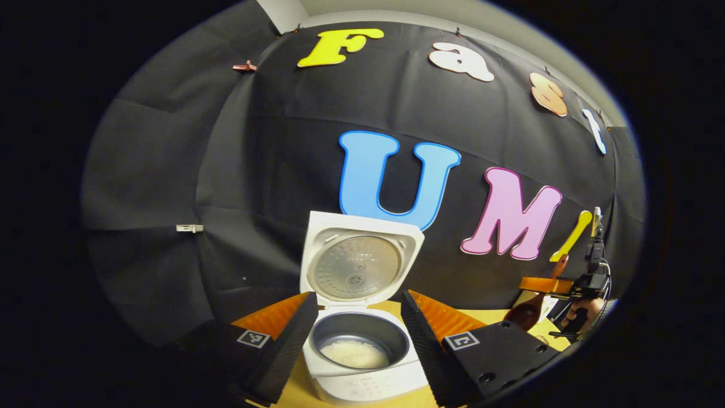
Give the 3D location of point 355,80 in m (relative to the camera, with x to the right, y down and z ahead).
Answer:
(-0.020, -0.446, 0.483)

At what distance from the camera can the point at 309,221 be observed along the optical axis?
0.987ft

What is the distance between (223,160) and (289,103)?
319 mm

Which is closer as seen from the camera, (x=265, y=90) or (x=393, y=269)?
(x=393, y=269)

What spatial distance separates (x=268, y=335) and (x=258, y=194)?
0.63 metres

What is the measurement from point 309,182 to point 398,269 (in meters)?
0.38

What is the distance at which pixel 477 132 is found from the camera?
0.44 meters

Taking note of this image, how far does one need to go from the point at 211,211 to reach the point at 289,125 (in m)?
0.43

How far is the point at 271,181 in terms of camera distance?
22.98 inches

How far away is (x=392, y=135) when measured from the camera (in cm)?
49.4

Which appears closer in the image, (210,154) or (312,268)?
(312,268)

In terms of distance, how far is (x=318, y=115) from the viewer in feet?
1.70

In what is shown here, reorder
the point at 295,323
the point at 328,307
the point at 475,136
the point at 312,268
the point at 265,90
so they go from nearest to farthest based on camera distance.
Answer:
the point at 295,323
the point at 312,268
the point at 328,307
the point at 475,136
the point at 265,90

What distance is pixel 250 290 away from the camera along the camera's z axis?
0.61 m

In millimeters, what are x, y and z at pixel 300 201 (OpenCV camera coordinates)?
(-195, -9, 578)

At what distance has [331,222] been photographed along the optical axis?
0.31 metres

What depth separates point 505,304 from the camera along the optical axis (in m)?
0.53

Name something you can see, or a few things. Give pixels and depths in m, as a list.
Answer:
- open rice cooker [362, 347]: 0.351 m
